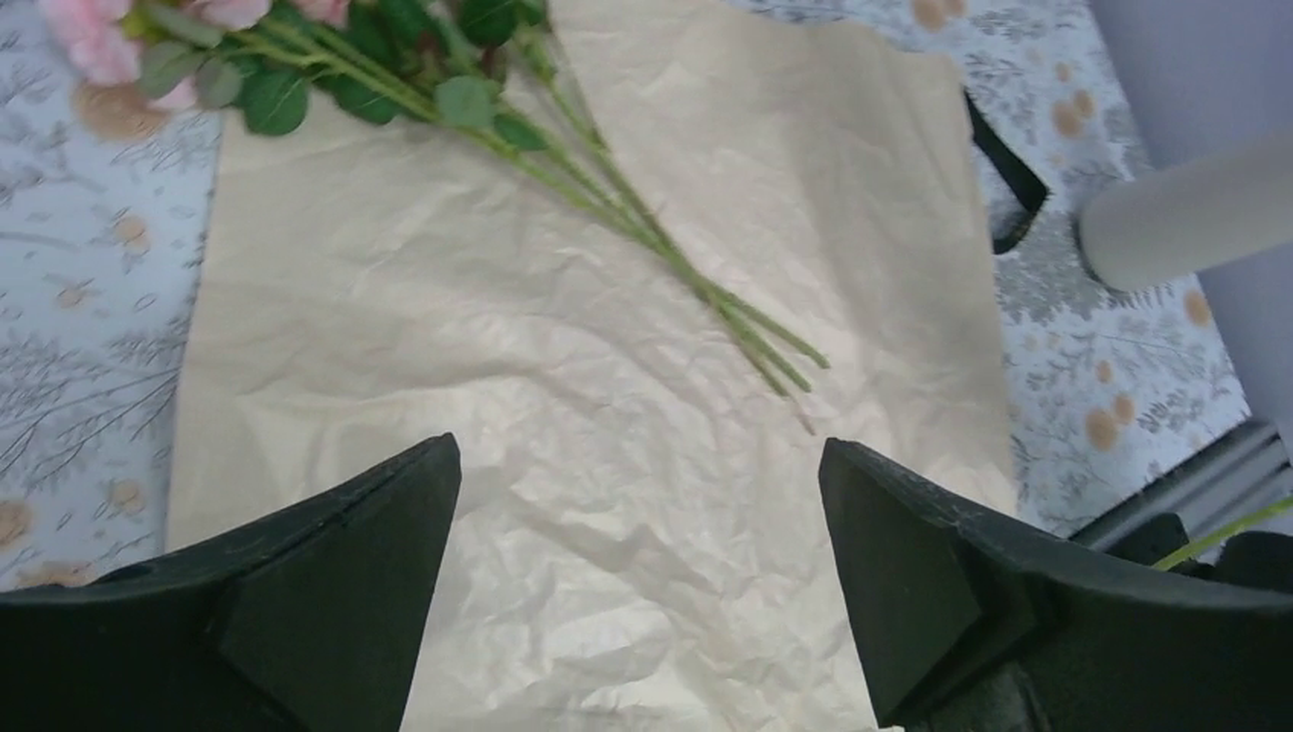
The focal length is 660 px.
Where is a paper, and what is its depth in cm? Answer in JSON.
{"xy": [424, 305], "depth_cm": 36.9}
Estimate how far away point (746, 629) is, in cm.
40.7
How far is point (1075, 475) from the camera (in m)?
0.554
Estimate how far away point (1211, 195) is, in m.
0.513
